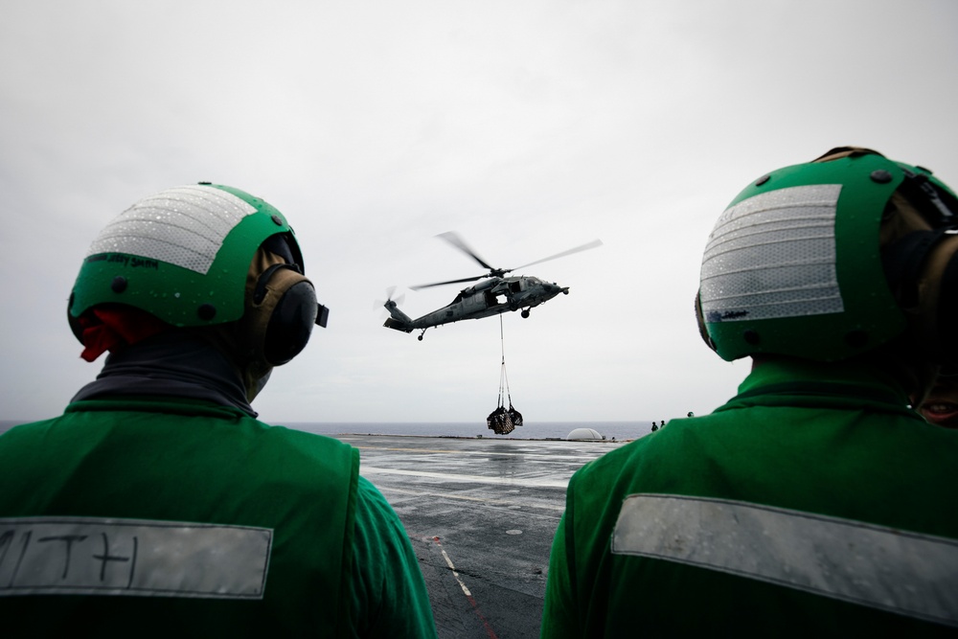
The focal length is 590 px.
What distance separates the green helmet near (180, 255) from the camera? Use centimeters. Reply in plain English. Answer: The green helmet near (180, 255) has a depth from the camera of 62.2 centimetres.
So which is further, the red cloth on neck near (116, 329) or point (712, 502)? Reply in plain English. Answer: In terms of distance to the camera, between the red cloth on neck near (116, 329) and point (712, 502) the larger belongs to the red cloth on neck near (116, 329).
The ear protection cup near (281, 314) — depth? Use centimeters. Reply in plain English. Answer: From the viewpoint of this photo, the ear protection cup near (281, 314) is 66.3 centimetres away.
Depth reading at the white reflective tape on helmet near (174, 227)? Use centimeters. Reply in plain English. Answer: The z-distance from the camera to the white reflective tape on helmet near (174, 227) is 63.4 centimetres.
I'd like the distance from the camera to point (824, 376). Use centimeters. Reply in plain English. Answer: The distance between the lens and point (824, 376) is 55.4 centimetres.
